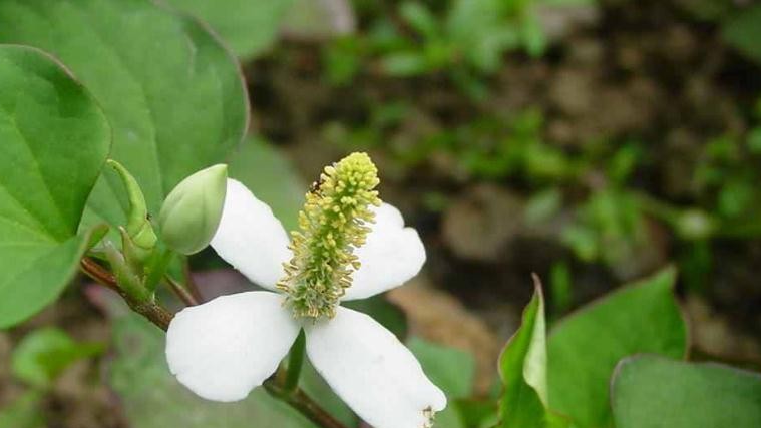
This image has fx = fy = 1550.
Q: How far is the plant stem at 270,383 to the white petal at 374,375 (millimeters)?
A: 17 mm
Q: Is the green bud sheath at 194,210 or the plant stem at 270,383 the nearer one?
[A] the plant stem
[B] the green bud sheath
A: [B]
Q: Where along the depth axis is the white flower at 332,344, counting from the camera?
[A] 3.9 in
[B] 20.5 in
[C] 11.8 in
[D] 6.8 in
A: [D]
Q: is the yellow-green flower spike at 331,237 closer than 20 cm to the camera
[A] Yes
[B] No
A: [A]
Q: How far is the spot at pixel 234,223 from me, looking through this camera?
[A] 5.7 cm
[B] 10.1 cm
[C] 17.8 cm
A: [C]
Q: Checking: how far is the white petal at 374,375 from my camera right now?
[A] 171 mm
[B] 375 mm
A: [A]
